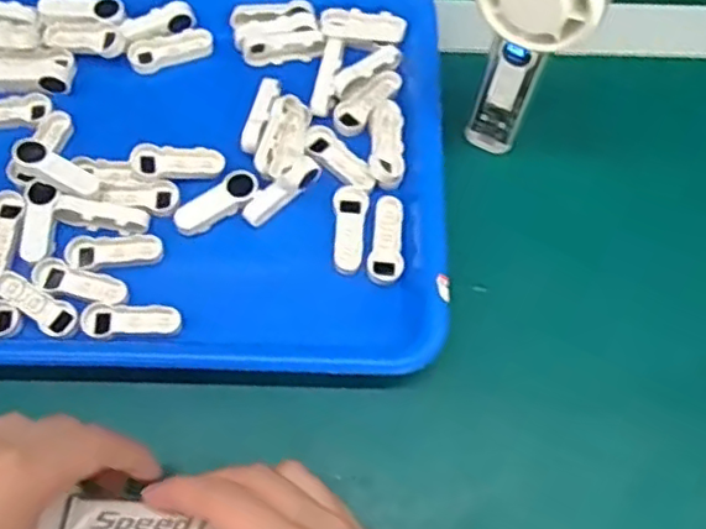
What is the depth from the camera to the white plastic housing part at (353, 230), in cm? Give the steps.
Edge pixels: (351, 187), (351, 275)
Real size across the view: about 5.0 cm
Size in the image = 275 - 187 = 88 px
Focal length: about 750 px
Depth = focal length * real size / size in the image = 750 * 5.0 / 88 = 42.6 cm
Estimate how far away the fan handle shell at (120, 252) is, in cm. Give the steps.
Edge pixels: (64, 254), (163, 251)
Real size across the view: about 5.5 cm
Size in the image = sqrt((163 - 64)^2 + (254 - 251)^2) = 99 px
Depth = focal length * real size / size in the image = 750 * 5.5 / 99 = 41.7 cm
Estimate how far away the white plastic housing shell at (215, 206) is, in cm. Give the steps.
Edge pixels: (178, 229), (255, 177)
Real size across the view: about 5.2 cm
Size in the image = sqrt((255 - 178)^2 + (229 - 177)^2) = 93 px
Depth = focal length * real size / size in the image = 750 * 5.2 / 93 = 41.9 cm
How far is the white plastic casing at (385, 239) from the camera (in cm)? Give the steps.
Edge pixels: (385, 195), (385, 285)
Real size across the view: about 5.0 cm
Size in the image = 285 - 195 = 90 px
Depth = focal length * real size / size in the image = 750 * 5.0 / 90 = 41.7 cm
